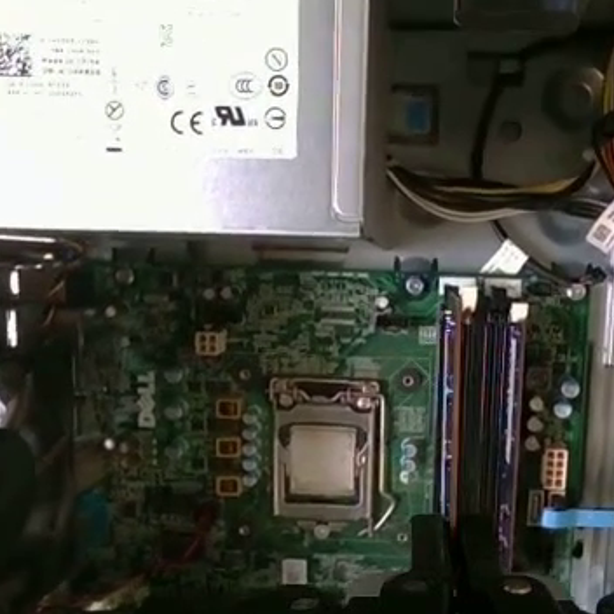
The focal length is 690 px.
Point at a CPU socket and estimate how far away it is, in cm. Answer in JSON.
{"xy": [330, 422], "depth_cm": 31.4}
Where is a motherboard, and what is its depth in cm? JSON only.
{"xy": [264, 410], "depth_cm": 31.7}
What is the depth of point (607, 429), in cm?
33.1
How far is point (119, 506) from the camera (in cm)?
32.7
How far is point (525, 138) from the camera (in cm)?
30.9
